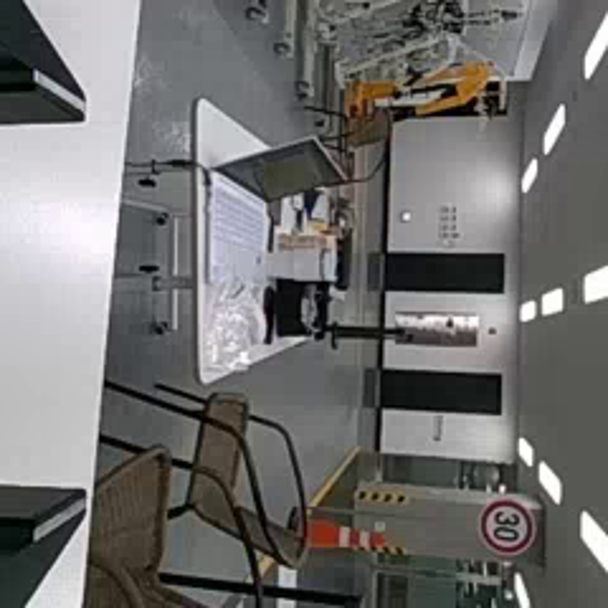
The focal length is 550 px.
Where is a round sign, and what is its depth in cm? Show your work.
Pixel: (507, 523)
Endpoints: (486, 506), (529, 549)
Size in pixels = √((529 − 486)² + (549 − 506)²) = 61 px
Actual size ≈ 48.4 cm
Depth = focal length × actual size ÷ size in pixels = 550 × 48.4 ÷ 61 = 436.4 cm
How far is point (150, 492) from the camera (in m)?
1.525
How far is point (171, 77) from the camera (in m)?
2.525
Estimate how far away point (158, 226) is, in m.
2.382
